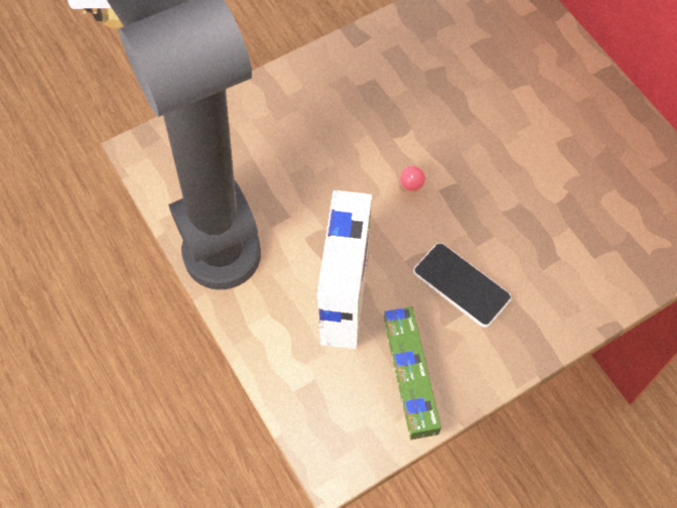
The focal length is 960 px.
**Question:** Tell me how far into the scene the box seen at (344, 269) sits, measured from the camera. (in m)
**Answer:** 1.34 metres.

**Question:** Tell me how far into the scene the ball seen at (412, 178) sits, measured from the camera. (in m)
**Answer:** 1.59 metres.

**Question:** Tell me how far into the scene the phone seen at (462, 284) sits, measured from the camera. (in m)
**Answer:** 1.54 metres.

**Question:** Tell me how far into the scene pixel (197, 274) sits, measured from the camera. (in m)
**Answer:** 1.52 metres.

**Question:** Tell me how far into the scene pixel (320, 182) sits, measured from the camera. (in m)
**Answer:** 1.63 metres.

**Question:** Tell me how far into the scene pixel (434, 489) sits, measured from the camera. (in m)
**Answer:** 2.31 metres.

